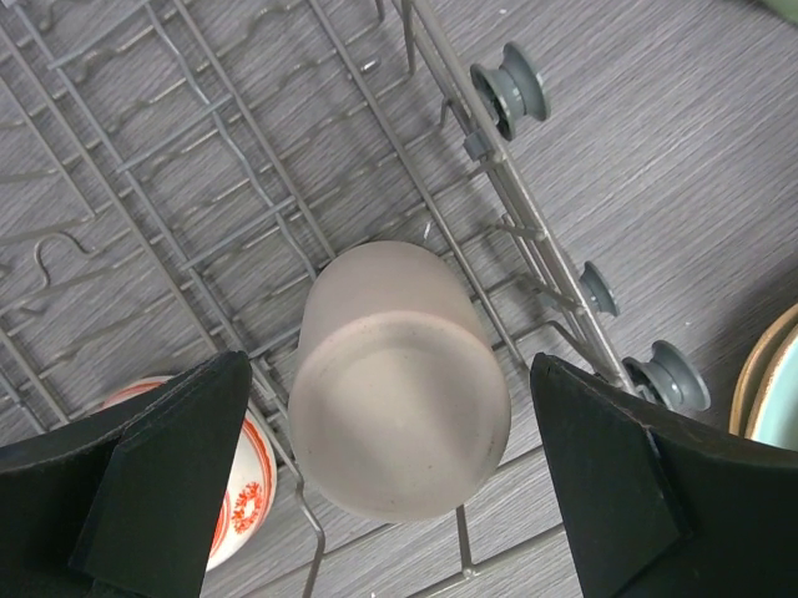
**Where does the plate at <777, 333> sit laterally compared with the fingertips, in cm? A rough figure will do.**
Right 18cm

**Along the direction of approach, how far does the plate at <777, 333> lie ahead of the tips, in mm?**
Approx. 51mm

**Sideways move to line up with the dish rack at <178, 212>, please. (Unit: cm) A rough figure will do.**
Left 11cm

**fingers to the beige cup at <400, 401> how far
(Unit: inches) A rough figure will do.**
Approx. 1in

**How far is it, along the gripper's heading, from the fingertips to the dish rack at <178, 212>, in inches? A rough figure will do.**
Approx. 5in

